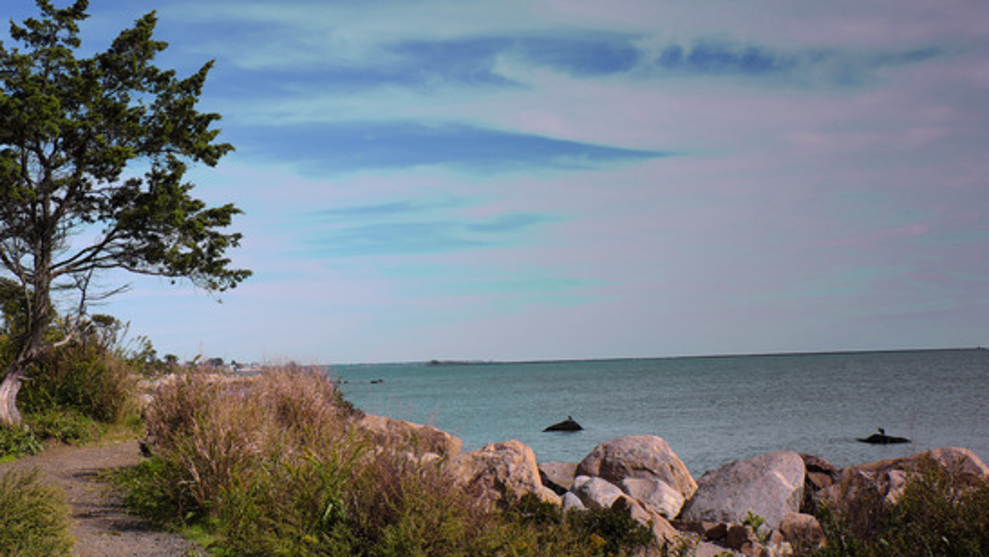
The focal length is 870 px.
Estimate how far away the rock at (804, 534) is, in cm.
538.1
